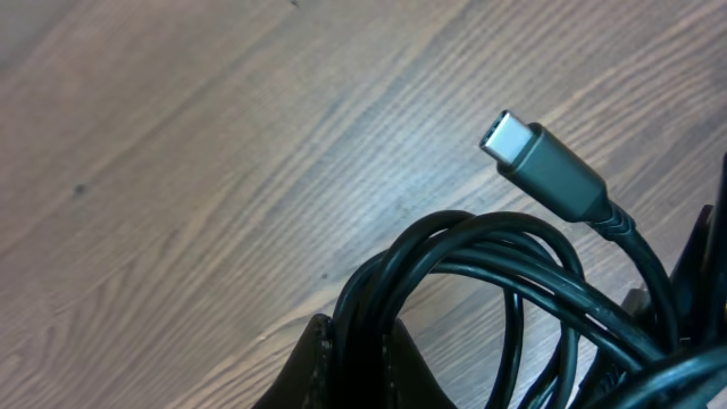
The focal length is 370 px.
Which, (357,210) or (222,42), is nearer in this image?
(357,210)

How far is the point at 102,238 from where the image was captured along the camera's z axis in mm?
334

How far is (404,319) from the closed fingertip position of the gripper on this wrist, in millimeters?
203

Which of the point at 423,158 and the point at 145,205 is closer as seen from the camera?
the point at 423,158

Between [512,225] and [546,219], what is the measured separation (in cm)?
20.8

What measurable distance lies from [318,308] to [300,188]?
10.0 centimetres

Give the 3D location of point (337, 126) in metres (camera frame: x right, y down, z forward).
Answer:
(-0.023, -0.066, 0.313)

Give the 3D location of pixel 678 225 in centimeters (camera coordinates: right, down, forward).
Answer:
(23.0, 1.5, 26.7)

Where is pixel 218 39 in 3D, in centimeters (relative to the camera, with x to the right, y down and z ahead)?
(-13.5, -15.4, 34.0)

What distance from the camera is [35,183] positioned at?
13.83 inches

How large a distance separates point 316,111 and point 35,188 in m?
0.284

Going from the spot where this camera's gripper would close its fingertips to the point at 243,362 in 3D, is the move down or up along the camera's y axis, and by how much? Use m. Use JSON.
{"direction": "down", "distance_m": 0.096}

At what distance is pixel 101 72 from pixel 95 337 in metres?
0.250

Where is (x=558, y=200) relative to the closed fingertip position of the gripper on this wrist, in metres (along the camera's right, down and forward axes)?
(0.054, -0.035, 0.005)

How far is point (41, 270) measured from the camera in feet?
1.113

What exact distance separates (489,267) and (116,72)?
1.316 ft

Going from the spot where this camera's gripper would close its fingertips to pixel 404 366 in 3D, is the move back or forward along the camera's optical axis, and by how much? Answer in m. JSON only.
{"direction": "back", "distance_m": 0.028}

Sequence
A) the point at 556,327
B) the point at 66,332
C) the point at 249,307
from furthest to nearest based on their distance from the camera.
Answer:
the point at 66,332, the point at 249,307, the point at 556,327

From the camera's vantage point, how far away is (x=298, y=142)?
31.7 centimetres

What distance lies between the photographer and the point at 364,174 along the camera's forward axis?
305 millimetres

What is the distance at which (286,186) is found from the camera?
31.4 cm

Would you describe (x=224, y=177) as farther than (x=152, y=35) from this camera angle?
No

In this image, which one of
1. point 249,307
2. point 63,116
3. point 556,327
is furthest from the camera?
point 63,116

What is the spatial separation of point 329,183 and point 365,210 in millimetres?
38

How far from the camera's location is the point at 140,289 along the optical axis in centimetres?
32.3

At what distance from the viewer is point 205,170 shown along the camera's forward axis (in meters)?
0.327

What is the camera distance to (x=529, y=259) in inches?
3.78
